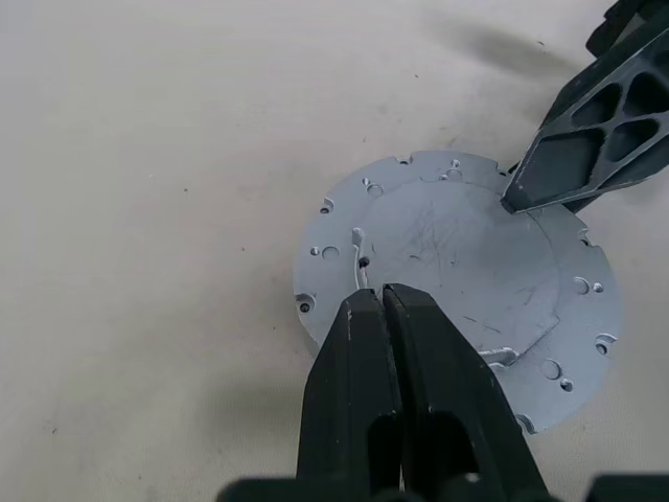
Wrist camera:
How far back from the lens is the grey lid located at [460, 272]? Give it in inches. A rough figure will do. 5 in
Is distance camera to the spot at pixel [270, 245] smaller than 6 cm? No
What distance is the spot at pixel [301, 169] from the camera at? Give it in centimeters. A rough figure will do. 17 cm
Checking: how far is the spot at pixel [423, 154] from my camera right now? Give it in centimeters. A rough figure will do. 14 cm
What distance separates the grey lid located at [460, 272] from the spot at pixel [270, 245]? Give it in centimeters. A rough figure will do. 7 cm
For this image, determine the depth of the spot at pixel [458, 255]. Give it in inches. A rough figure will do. 5 in
